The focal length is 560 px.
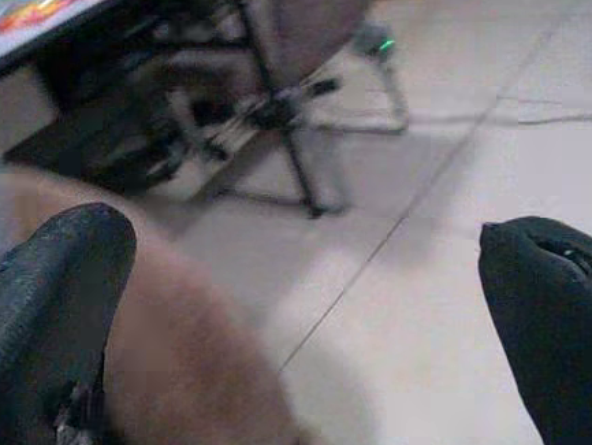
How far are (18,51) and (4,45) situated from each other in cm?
3.9

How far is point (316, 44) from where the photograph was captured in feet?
3.655

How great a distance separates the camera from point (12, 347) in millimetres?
61

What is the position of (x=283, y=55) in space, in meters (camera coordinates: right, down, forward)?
(-0.025, -0.324, 1.070)

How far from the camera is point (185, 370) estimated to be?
0.415 metres

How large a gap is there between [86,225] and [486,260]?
0.229 feet

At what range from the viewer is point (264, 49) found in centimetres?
106.2

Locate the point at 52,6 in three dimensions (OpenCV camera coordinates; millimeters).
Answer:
(-376, -334, 823)

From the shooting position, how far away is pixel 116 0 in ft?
2.641

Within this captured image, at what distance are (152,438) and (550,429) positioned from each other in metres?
0.392

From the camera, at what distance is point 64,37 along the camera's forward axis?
777mm

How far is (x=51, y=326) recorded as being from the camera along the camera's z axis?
0.219 feet

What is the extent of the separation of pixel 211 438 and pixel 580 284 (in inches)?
15.99

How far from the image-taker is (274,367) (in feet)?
1.587

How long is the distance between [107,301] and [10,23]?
2.914 feet

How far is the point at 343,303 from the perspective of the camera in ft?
3.646

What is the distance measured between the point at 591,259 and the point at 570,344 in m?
0.012

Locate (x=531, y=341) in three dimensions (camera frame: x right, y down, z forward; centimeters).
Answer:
(3.6, 1.8, 8.9)
